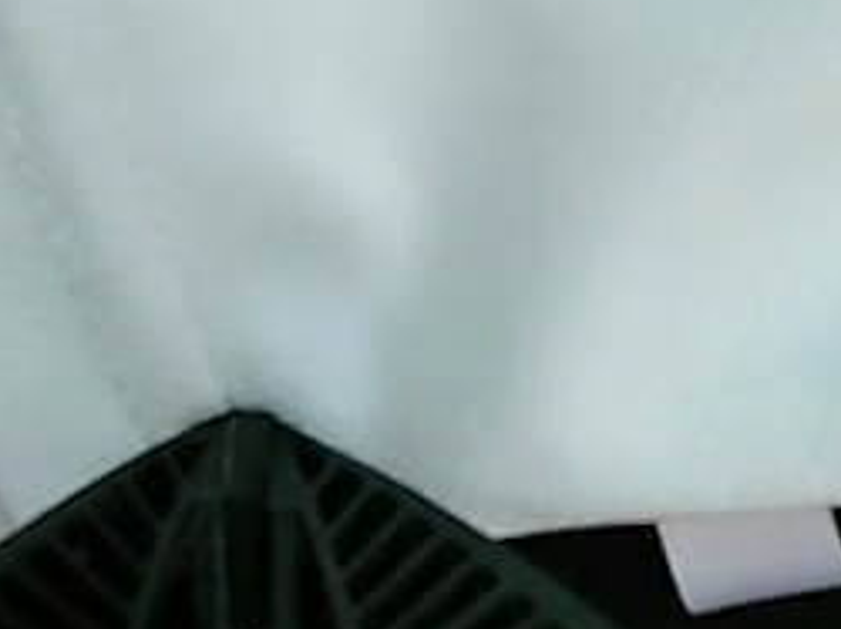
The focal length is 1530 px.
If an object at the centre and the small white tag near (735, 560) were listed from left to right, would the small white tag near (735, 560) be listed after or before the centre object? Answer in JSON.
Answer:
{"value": "after"}
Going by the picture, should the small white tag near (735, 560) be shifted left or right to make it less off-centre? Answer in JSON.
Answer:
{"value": "left"}
